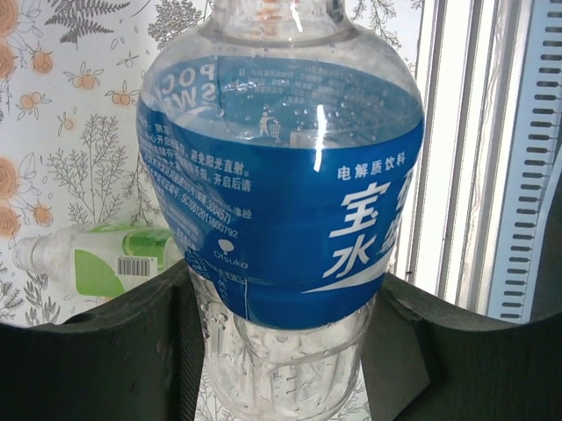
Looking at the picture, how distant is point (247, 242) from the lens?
0.065m

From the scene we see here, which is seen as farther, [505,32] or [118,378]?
[505,32]

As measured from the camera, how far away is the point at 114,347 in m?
0.063

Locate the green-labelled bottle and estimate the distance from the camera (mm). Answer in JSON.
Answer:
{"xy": [97, 260], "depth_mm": 268}

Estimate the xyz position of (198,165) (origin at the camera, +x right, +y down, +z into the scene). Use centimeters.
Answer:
(-1.4, -0.8, 6.2)

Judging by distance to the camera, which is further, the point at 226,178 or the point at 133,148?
the point at 133,148

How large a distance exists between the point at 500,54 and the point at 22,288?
49.2cm

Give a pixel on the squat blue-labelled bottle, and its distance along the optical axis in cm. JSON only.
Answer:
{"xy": [281, 194], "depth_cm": 5.9}

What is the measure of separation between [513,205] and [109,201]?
370 millimetres

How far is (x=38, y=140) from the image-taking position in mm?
315

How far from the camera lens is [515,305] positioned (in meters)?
0.319

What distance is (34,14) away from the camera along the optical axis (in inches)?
11.84

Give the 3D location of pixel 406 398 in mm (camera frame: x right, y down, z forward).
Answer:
(28, 40, 73)

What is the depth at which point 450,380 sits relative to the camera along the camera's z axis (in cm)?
5.6

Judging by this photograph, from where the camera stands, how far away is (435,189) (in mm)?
308

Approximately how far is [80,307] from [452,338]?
36.7cm

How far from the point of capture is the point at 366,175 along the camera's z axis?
6.1 centimetres

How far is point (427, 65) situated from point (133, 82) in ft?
0.845

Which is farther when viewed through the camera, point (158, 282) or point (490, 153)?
point (490, 153)
